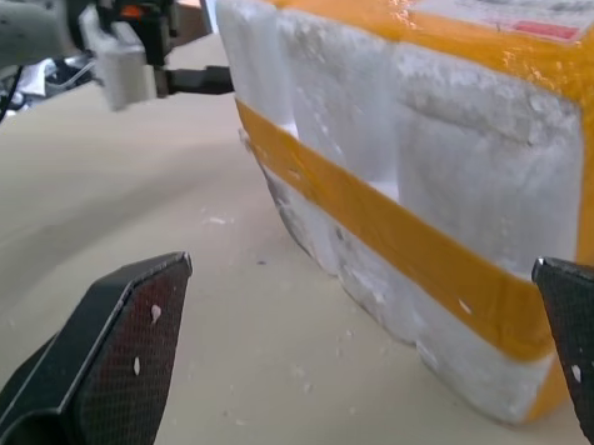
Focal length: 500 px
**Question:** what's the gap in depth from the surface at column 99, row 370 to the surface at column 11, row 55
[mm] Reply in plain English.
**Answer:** Seen from the camera, the surface at column 11, row 55 lies further off than the surface at column 99, row 370 by about 312 millimetres.

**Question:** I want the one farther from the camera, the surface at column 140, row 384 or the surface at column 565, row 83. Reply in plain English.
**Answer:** Between the surface at column 565, row 83 and the surface at column 140, row 384, the one that lies farther from the camera is the surface at column 565, row 83.

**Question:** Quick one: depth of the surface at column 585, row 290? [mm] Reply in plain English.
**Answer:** The range from the camera to the surface at column 585, row 290 is 84 millimetres.

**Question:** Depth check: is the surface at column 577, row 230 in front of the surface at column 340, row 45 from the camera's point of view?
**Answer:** Yes.

